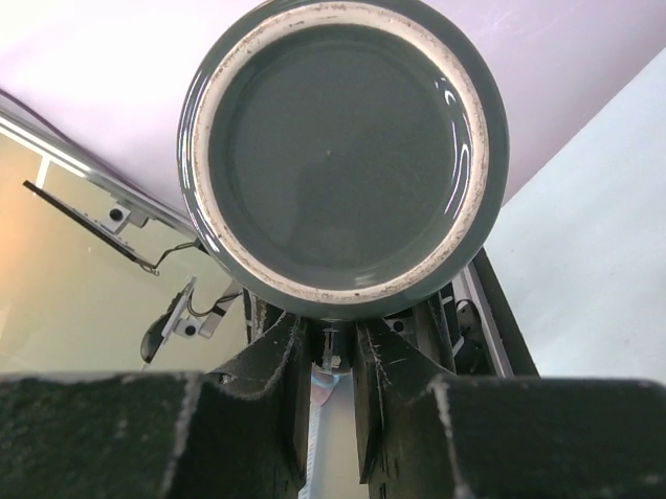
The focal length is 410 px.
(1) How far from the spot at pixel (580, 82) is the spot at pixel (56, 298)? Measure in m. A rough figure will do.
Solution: Approximately 1.66 m.
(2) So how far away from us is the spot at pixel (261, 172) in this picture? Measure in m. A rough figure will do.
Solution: The spot at pixel (261, 172) sits about 0.11 m away.
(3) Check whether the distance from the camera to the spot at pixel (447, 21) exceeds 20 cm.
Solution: No.
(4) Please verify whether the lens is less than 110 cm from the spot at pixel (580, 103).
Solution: Yes.
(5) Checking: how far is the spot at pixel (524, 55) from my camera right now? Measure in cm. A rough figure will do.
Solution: Approximately 63 cm.
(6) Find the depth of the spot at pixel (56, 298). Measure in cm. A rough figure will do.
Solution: I'd estimate 145 cm.
